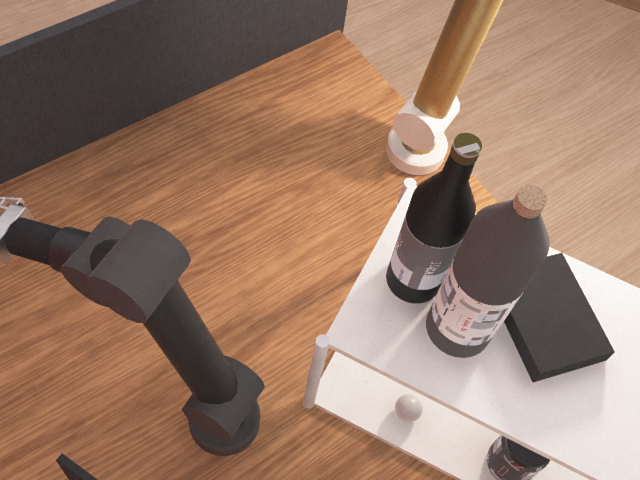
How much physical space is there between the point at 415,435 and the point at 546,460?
20.0cm

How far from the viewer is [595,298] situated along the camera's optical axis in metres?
1.120

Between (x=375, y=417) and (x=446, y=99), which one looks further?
(x=446, y=99)

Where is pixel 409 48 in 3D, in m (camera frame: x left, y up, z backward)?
(-0.272, 0.582, -2.482)

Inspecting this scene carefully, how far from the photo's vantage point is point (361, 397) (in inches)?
49.45

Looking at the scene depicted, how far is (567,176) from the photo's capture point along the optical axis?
7.504 feet

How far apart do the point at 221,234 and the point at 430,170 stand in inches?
15.67

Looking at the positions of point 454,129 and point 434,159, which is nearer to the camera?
point 434,159

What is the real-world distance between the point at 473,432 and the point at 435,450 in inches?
2.66

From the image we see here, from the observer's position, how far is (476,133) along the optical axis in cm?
233.6

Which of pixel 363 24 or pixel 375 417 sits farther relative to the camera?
pixel 363 24

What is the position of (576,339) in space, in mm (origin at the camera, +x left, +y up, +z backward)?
(-330, -128, -1051)

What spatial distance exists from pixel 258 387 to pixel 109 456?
0.253 metres

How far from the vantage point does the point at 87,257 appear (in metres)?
1.024

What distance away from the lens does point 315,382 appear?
1156mm

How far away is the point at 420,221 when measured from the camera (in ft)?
3.074

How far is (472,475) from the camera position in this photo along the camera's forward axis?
1210 mm
